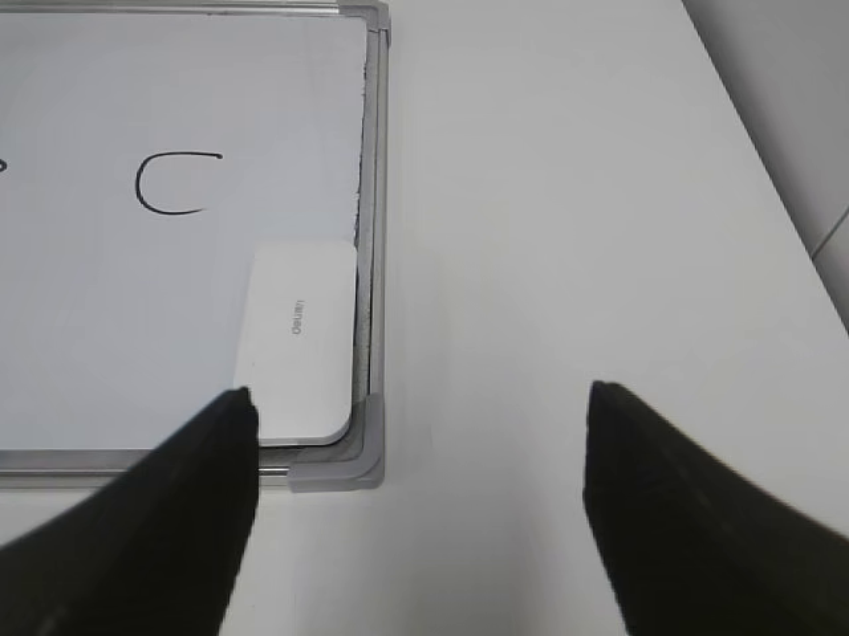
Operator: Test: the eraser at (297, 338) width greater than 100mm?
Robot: No.
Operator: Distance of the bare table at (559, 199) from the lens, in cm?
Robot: 47.0cm.
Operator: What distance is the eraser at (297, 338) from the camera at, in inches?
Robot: 14.2in.
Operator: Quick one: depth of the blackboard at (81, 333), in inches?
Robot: 15.0in.
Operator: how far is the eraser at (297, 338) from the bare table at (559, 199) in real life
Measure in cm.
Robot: 22.0cm.
